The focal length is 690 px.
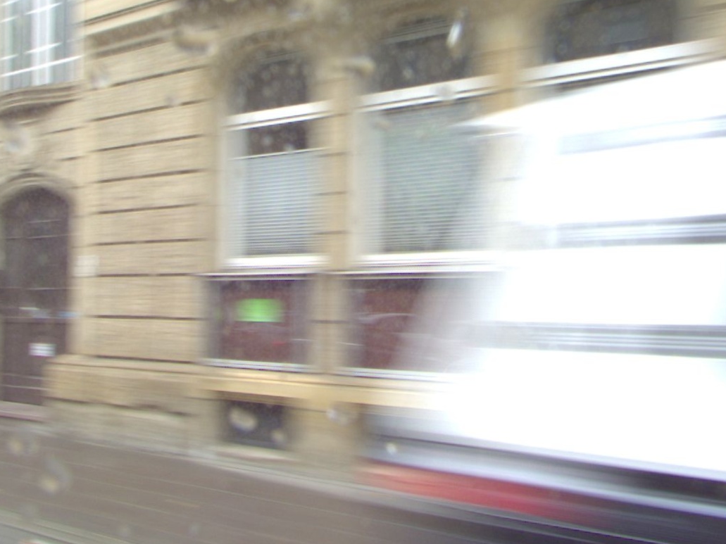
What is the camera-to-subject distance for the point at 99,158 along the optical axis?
22.7ft

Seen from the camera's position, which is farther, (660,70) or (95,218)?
(95,218)

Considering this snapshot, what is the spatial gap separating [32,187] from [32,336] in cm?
169

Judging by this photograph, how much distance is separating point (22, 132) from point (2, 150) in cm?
41

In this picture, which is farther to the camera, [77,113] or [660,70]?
[77,113]

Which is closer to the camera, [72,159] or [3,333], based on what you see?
[72,159]

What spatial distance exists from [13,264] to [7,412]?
76.9 inches

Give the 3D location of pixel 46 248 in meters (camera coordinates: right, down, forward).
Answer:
(-3.74, -0.26, 7.81)

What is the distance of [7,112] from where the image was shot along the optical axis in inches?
308

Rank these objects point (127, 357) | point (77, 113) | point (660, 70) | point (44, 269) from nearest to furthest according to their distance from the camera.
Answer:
point (660, 70) → point (127, 357) → point (77, 113) → point (44, 269)

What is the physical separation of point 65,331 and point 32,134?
2200 mm

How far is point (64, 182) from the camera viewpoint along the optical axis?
745 cm

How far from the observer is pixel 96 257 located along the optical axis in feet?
22.5

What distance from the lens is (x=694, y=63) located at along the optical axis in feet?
3.62

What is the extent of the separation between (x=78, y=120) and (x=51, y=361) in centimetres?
267

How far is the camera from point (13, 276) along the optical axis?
26.7ft

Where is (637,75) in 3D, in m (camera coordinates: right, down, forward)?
(0.41, -0.28, 1.09)

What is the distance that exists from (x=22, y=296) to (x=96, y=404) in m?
2.08

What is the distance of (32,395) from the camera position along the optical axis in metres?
7.78

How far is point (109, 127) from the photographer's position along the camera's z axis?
6894mm

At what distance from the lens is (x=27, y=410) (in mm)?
7186

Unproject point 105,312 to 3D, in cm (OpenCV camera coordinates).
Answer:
(-263, 39, 678)

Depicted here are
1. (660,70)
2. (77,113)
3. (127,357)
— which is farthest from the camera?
(77,113)
